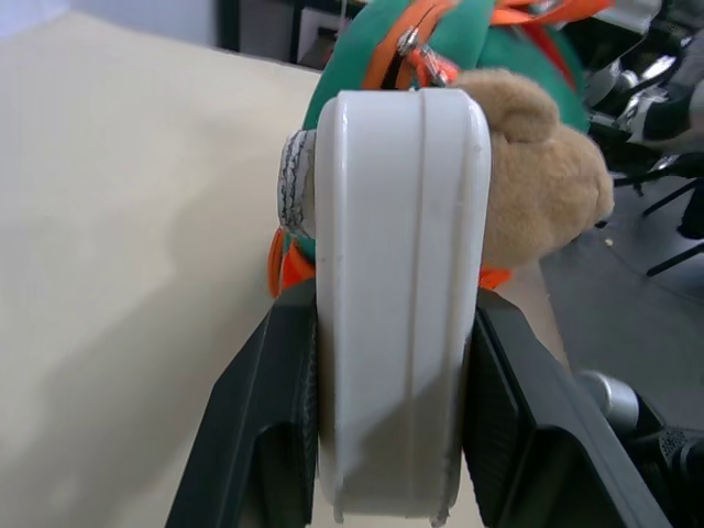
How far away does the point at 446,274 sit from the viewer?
0.07 m

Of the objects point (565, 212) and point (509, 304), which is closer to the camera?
point (509, 304)

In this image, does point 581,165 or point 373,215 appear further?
point 581,165

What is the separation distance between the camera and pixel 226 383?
2.44 inches

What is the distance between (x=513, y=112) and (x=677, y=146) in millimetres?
323

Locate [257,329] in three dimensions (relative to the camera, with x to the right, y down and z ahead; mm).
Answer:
(-15, 10, 70)

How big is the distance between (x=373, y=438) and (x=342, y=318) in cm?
2.2

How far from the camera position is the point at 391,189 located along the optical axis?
0.07 metres

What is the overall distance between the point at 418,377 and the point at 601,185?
12.4cm

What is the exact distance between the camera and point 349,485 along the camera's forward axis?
7.6cm

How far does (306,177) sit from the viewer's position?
8.8 centimetres

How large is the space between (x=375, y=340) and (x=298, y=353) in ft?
0.04

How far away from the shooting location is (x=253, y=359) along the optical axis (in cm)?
6.4

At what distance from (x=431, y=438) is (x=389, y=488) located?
0.01 meters

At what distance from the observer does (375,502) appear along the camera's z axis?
77 millimetres

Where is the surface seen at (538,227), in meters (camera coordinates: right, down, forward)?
(0.067, -0.014, 0.154)

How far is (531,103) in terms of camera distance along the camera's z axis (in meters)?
0.14

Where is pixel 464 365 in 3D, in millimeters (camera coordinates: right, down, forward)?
(19, 16, 71)

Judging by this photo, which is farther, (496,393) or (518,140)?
(518,140)

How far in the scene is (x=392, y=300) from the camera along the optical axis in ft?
0.23
